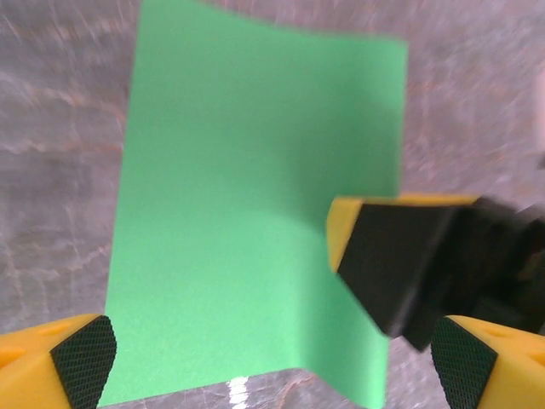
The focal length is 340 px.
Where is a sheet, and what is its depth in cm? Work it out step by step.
Pixel: (238, 213)
Endpoints: (243, 375), (268, 25)
Size in pixels = sqrt((268 - 243)^2 + (375 - 25)^2) = 351 px
Actual size: about 19.3 cm
Distance from the camera = focal length * actual size / size in pixels = 340 * 19.3 / 351 = 18.7 cm
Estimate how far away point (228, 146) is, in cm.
17.3
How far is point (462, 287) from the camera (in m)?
0.121
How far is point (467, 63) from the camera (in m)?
0.290
